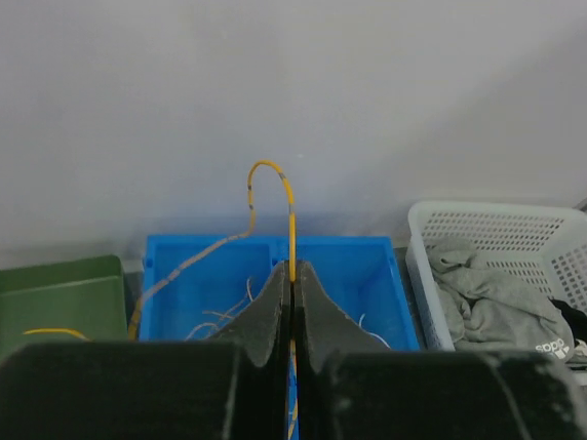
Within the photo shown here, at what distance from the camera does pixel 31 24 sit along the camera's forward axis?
0.934 ft

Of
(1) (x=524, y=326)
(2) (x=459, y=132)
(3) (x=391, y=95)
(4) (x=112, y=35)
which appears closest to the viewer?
(4) (x=112, y=35)

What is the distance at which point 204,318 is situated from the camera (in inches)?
20.75

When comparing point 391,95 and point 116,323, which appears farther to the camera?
point 116,323

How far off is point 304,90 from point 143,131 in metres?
0.16

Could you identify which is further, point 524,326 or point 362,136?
point 524,326

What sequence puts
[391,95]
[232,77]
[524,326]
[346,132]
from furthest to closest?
[524,326] > [346,132] > [391,95] > [232,77]

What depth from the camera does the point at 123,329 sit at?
50.3 cm

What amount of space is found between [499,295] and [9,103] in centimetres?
60.8

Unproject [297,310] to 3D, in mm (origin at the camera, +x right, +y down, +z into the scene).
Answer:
(1, 22, 97)

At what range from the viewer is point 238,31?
0.32m

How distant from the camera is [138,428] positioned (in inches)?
1.16

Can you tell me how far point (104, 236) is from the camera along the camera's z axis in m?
0.52

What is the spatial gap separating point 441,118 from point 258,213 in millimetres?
259

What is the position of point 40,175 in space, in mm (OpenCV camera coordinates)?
(-258, -45, 408)

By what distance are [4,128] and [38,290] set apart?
239mm

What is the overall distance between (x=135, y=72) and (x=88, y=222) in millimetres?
231

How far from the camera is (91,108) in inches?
13.91

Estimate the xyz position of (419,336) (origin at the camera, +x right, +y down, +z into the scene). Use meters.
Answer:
(0.182, 0.169, 0.578)

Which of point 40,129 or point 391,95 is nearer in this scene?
point 40,129

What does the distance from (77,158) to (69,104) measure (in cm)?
7.0

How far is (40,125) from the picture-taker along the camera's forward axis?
35.7 cm

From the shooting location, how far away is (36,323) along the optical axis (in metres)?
0.49
